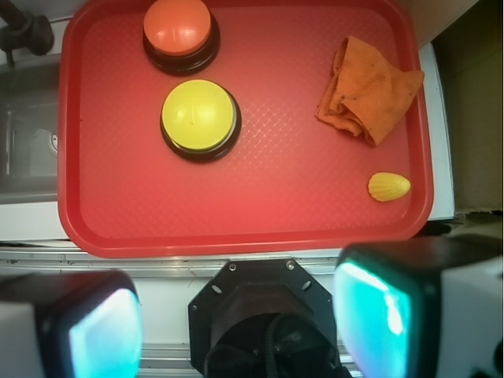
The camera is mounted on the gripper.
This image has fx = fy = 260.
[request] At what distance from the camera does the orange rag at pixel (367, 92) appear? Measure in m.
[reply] The orange rag at pixel (367, 92) sits about 0.262 metres away.
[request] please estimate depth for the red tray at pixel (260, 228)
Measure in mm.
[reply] It's roughly 287 millimetres from the lens.
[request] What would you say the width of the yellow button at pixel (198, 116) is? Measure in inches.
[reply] 3.1 inches wide.
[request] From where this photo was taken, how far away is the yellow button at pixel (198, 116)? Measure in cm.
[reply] 25.3 centimetres, roughly.
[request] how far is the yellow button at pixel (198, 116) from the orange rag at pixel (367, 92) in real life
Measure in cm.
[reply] 17.5 centimetres
